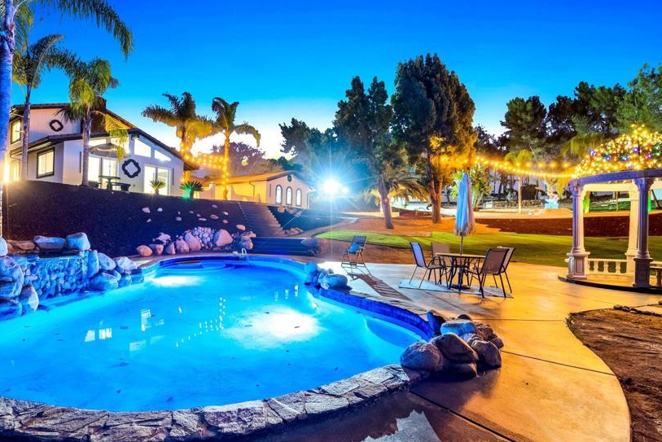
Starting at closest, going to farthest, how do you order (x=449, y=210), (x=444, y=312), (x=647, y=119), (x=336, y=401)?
1. (x=336, y=401)
2. (x=444, y=312)
3. (x=647, y=119)
4. (x=449, y=210)

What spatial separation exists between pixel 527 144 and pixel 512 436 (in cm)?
4740

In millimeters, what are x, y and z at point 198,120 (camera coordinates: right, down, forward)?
(-10304, -7798, 26460)

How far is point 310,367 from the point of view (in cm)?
501

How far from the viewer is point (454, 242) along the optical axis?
2014 centimetres

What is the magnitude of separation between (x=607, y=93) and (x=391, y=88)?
26.6 meters

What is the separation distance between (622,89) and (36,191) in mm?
50688

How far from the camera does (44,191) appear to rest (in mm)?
14866

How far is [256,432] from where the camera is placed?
236 centimetres

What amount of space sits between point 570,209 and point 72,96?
1513 inches

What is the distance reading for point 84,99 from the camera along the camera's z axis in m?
17.0

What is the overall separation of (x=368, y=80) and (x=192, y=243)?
53.4ft

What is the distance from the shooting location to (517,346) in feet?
14.3

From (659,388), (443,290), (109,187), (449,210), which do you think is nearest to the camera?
(659,388)

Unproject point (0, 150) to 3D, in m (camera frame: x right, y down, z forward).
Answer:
(-8.80, -1.86, 8.75)

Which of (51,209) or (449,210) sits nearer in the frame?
(51,209)

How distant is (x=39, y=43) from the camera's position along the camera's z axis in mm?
16051

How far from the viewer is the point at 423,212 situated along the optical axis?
35.7 metres

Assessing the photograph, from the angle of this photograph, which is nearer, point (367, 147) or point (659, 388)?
point (659, 388)

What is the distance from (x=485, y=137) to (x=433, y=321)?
182 feet

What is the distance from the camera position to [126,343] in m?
5.57

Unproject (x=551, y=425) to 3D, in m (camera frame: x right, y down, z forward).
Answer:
(1.59, 1.49, 2.66)

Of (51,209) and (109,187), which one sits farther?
(109,187)
